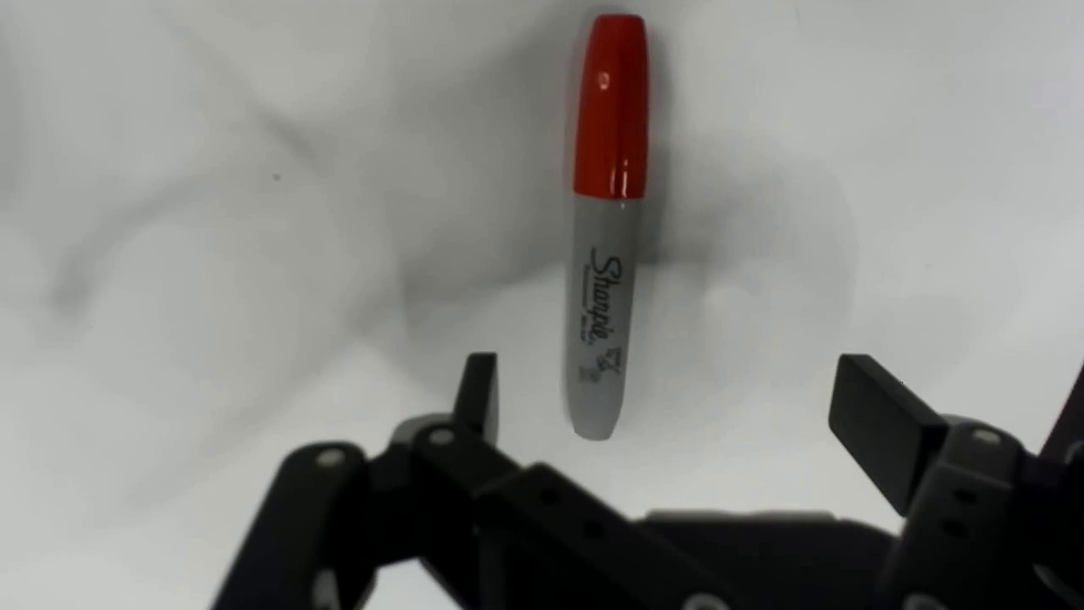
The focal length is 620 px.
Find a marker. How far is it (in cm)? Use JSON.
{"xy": [611, 132], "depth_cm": 18.1}
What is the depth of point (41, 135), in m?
0.180
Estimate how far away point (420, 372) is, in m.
0.218
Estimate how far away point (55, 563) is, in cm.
23.0
